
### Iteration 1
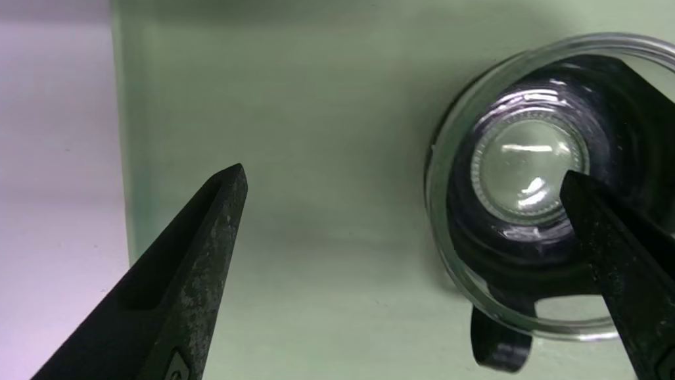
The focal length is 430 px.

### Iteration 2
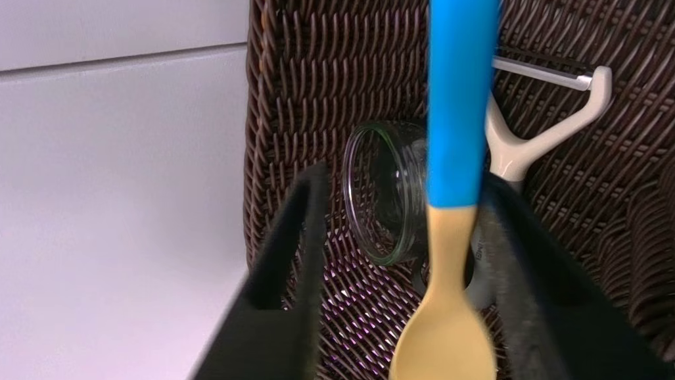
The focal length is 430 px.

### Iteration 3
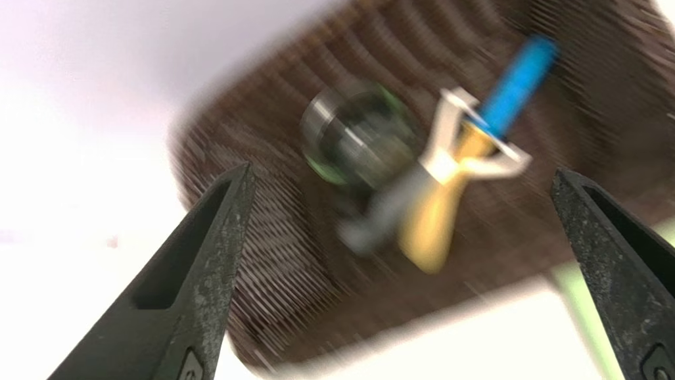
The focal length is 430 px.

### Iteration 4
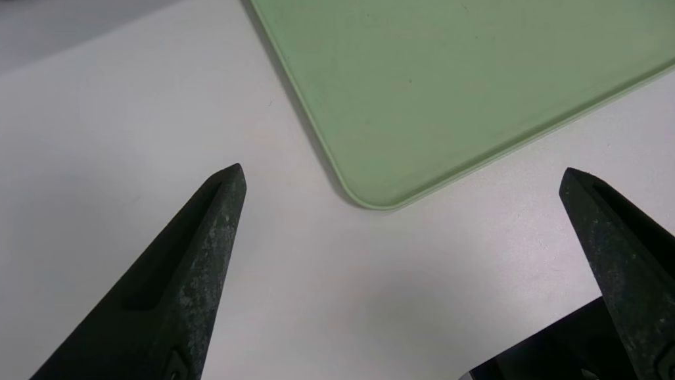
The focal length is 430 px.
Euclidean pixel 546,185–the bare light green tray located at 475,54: 124 mm
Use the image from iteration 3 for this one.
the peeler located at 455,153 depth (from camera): 300 mm
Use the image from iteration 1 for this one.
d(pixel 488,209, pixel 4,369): 215 mm
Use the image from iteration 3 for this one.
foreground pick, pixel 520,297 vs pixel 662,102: Pixel 662,102
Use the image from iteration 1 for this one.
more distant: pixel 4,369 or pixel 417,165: Pixel 4,369
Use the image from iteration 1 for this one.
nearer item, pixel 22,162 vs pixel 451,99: Pixel 451,99
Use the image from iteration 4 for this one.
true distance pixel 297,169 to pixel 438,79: 137 mm
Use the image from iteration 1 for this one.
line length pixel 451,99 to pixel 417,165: 26 mm
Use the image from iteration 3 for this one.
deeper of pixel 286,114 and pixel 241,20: Pixel 286,114
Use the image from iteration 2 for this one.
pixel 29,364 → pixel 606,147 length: 302 mm
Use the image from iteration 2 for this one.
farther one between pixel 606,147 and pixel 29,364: Pixel 29,364
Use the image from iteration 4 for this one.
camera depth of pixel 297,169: 338 mm
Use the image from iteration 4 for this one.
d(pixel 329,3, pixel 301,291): 233 mm
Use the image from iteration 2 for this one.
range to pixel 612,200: 179 mm
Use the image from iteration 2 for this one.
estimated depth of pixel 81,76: 161 mm
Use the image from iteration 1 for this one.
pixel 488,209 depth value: 143 mm
